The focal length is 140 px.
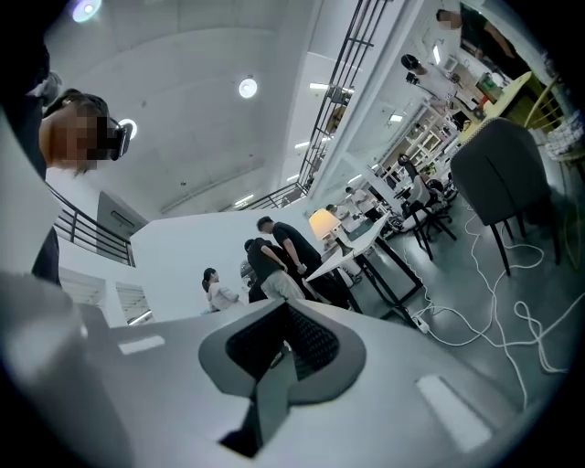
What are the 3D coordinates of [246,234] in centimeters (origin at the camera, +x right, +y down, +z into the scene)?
(-91.1, 7.7, 280.6)

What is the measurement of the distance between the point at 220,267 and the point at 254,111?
500.5 centimetres

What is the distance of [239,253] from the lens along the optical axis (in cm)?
258.0

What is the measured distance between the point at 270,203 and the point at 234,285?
3.73 meters

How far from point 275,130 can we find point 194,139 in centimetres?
303.3

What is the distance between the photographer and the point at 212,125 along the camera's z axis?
140.77 inches

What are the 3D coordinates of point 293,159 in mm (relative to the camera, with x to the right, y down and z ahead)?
(193, -3593, 6514)

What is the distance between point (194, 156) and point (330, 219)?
5663mm

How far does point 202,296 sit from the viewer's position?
203.6 cm

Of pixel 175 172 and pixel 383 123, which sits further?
pixel 175 172

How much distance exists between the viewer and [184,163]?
4085mm

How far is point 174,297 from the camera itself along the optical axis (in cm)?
184.6

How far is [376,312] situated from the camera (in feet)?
3.81

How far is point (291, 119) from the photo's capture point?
434.5cm

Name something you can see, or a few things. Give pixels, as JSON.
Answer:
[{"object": "table", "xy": [361, 239]}, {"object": "grey chair", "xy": [498, 164]}]

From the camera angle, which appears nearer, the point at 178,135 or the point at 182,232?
the point at 182,232

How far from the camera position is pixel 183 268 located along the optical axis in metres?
2.16
